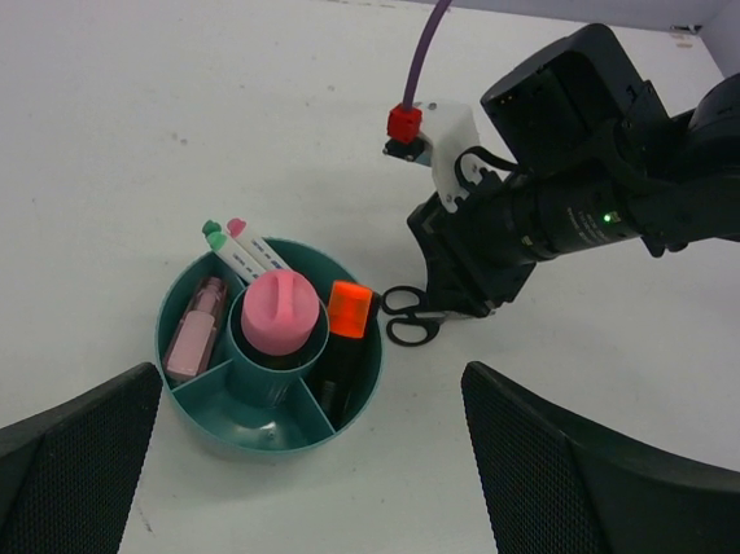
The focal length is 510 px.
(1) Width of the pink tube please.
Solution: ~1.6 inches
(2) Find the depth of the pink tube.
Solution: ~10.4 inches
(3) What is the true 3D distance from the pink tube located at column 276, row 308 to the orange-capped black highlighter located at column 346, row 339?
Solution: ~3.1 inches
